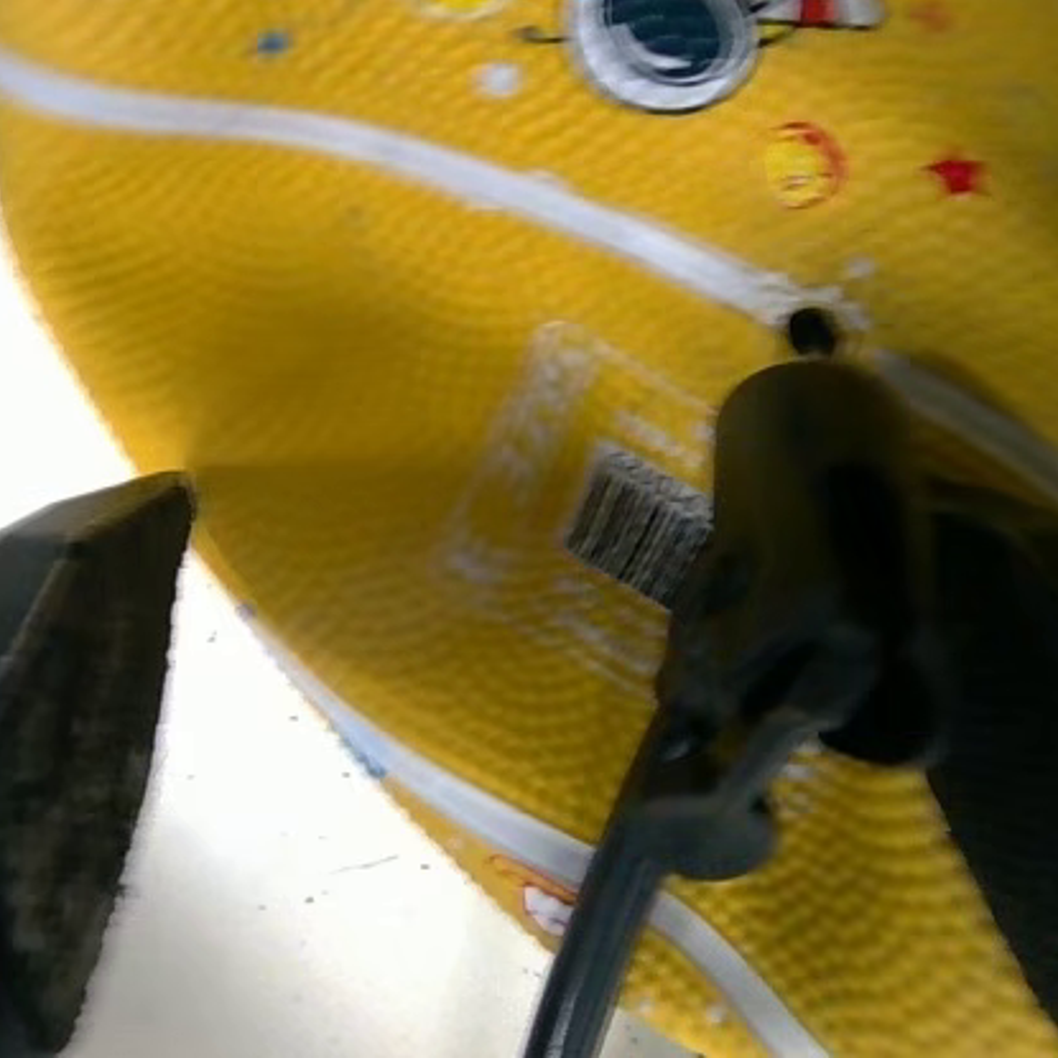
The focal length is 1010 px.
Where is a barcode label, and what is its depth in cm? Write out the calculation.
Pixel: (638, 529)
Opposite edges: (609, 573), (665, 473)
Apparent size = sqrt((665 - 609)^2 + (573 - 473)^2) = 115 px
Actual size: about 1.1 cm
Distance = focal length * actual size / apparent size = 1010 * 1.1 / 115 = 9.7 cm
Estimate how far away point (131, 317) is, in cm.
10.7
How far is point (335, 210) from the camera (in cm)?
10.1
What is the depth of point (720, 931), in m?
0.094
